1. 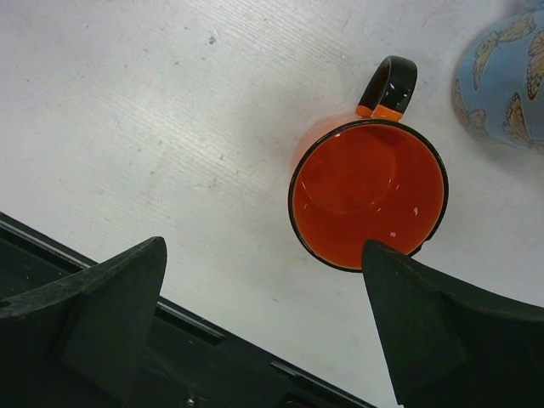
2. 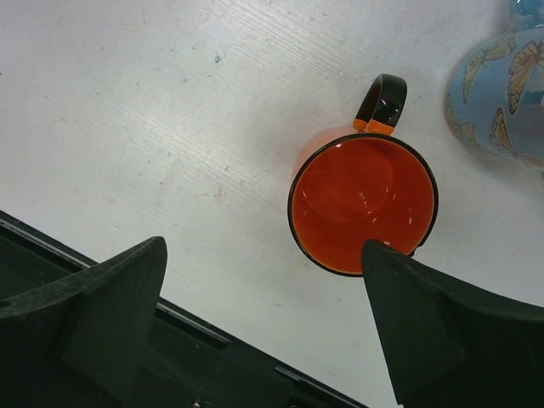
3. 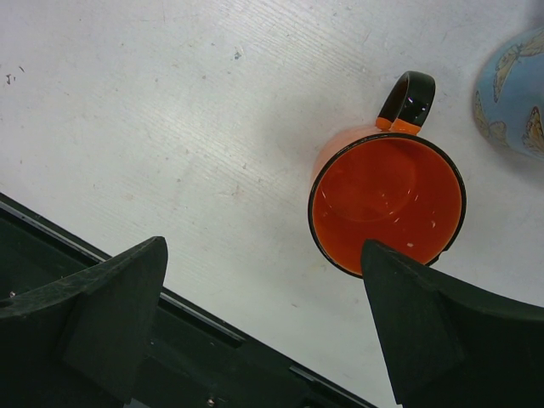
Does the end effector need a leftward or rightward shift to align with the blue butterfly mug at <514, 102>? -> right
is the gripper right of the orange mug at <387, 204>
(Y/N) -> N
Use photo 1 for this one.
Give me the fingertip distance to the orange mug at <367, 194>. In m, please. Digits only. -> 0.143
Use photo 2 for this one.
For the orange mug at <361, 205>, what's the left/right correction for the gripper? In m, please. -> right 0.079
